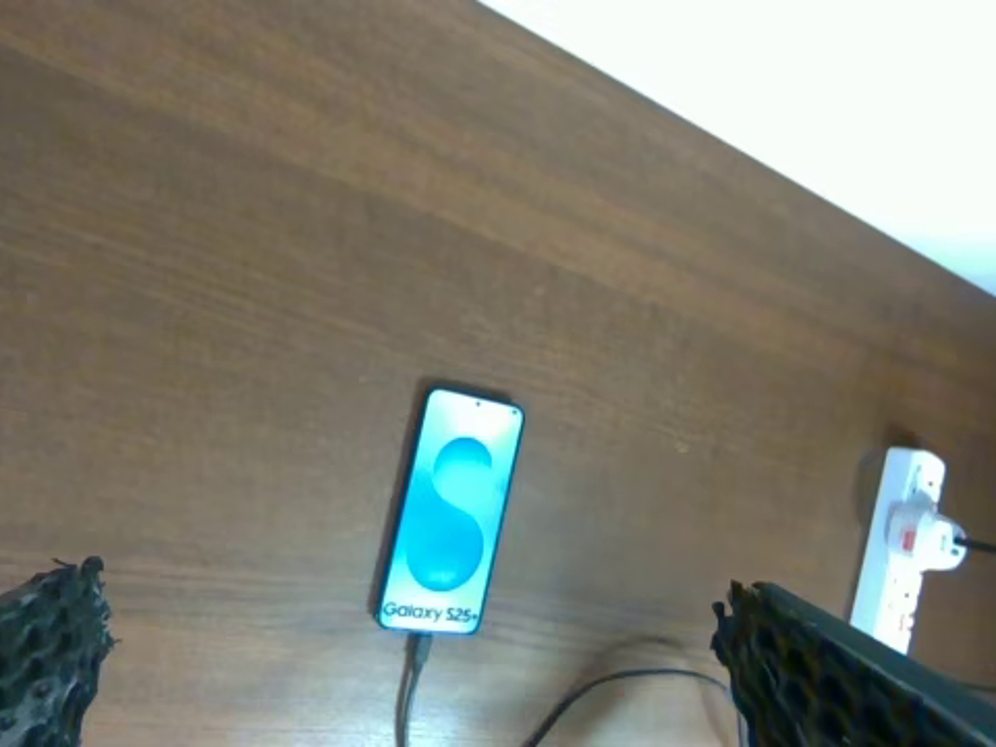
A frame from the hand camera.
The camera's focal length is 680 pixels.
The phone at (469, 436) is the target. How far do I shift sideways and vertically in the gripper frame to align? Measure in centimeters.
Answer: 2.8 right, then 16.0 down
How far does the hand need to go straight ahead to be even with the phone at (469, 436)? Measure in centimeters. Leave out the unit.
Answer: 31.2
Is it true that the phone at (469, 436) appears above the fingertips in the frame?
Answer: yes
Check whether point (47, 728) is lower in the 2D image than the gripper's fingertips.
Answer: yes
